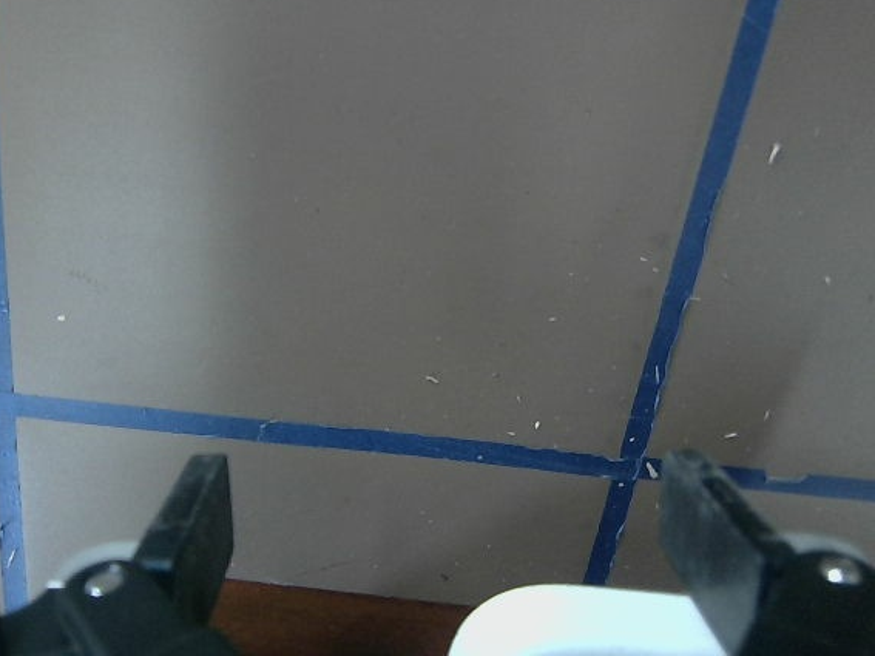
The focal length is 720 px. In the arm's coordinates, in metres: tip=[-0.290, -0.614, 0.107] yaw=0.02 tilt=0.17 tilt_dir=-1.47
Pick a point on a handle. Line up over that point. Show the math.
Handle: at (584, 627)
Going straight down, the gripper lands at: (428, 288)
Offset right in the picture ≈ 0.024 m
Offset up in the picture ≈ -0.015 m
Picture right, in the arm's axes = (cos(yaw), sin(yaw)) = (cos(0.02), sin(0.02)) = (1.000, 0.020)
Picture up, in the arm's axes = (-sin(yaw), cos(yaw)) = (-0.020, 1.000)
Move = offset right * picture right + offset up * picture up = 0.024 * (1.000, 0.020) + (-0.015) * (-0.020, 1.000) = (0.024, -0.015) m
Goal = tip + move = (-0.290, -0.614) + (0.024, -0.015) = (-0.266, -0.629) m
Length of the move = sqrt(0.024^2 + (-0.015)^2) = 0.028 m
Lined up before the move (within 0.02 m)? 0.028 >= 0.02, so no
